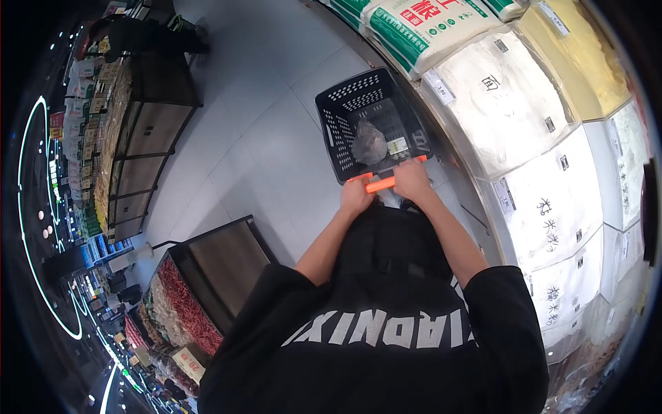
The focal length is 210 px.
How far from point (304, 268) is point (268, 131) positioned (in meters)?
1.467

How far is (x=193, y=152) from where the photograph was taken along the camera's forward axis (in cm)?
190.7

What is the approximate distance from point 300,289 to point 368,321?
0.543 feet

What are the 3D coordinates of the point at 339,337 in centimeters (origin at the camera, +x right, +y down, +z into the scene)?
(0.4, 14.5, 21.4)

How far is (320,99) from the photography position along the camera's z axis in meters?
0.905

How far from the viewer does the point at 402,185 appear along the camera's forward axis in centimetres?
50.7

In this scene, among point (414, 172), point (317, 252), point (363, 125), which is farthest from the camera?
point (363, 125)

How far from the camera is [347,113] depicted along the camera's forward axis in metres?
1.214

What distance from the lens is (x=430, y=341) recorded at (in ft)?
0.655

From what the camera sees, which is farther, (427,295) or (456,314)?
(427,295)

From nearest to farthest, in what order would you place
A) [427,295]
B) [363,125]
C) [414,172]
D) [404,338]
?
[404,338] → [427,295] → [414,172] → [363,125]

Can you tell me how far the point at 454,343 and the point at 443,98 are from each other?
0.534 metres

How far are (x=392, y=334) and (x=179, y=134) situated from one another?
9.184 feet

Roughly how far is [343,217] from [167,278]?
1.262 m

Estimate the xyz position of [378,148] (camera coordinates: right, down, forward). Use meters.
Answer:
(0.238, -0.349, 1.142)

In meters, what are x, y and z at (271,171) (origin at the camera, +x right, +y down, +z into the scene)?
(-0.505, -0.311, 1.600)

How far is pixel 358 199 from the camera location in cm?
54.4

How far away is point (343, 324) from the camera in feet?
0.766

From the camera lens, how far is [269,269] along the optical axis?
1.245ft

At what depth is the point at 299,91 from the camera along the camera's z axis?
1.416m

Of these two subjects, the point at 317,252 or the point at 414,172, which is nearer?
the point at 317,252

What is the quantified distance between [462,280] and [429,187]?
8.94 inches

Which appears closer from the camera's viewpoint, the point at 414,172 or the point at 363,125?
the point at 414,172
